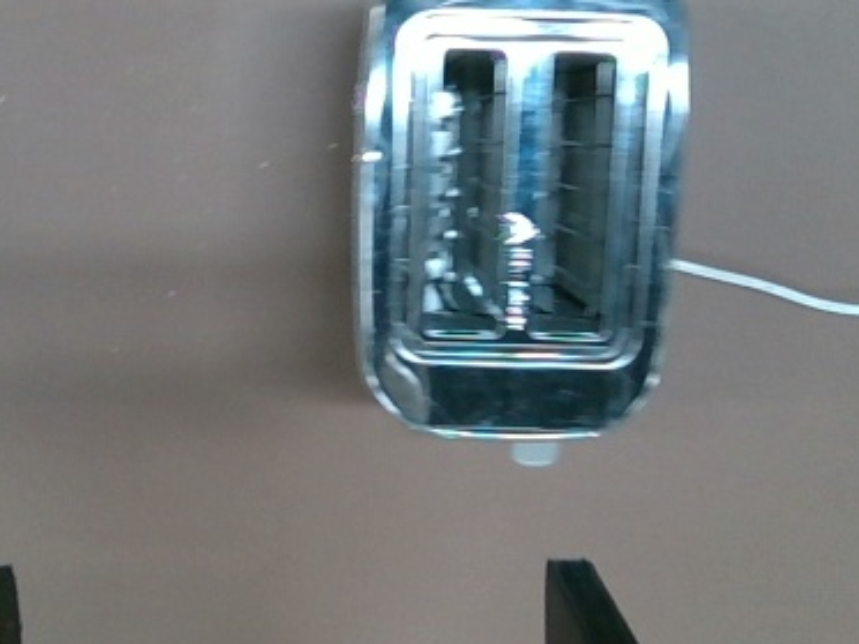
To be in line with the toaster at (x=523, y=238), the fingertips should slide 10.1 centimeters to the right.
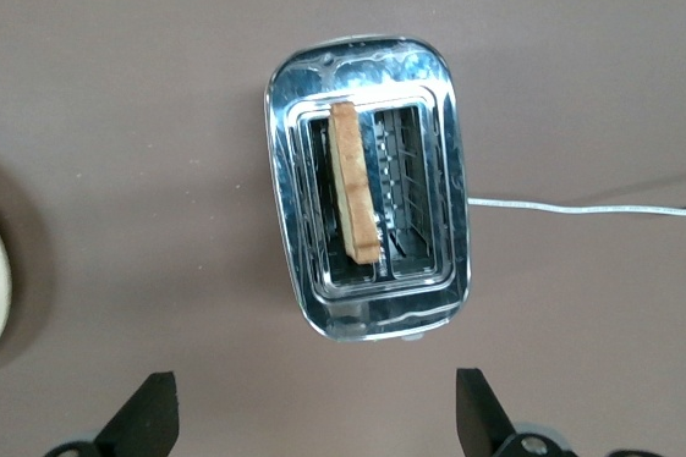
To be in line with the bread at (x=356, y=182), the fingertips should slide 1.8 centimeters to the right.
